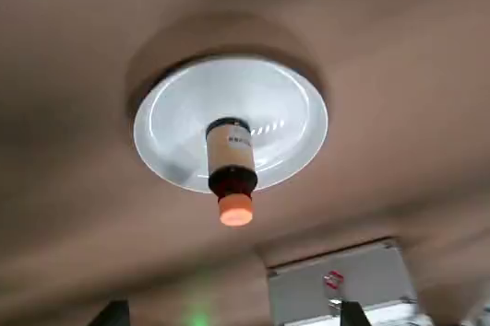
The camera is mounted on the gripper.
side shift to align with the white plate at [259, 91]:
0.008 m to the right.
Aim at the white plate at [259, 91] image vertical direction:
Up.
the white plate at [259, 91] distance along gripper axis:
0.177 m.
